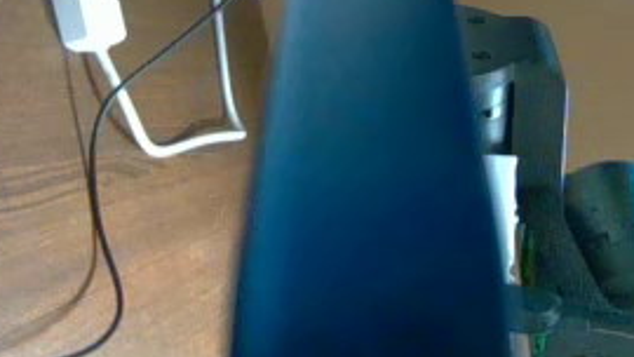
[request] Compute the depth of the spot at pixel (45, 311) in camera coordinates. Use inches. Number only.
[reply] 20.3
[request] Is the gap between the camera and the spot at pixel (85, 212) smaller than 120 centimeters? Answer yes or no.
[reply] yes
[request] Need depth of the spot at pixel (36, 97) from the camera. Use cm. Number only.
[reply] 54.7
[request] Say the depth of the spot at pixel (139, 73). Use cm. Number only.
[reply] 68.0
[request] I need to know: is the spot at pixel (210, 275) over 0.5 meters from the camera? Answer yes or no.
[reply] yes
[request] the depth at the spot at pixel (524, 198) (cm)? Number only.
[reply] 25.7
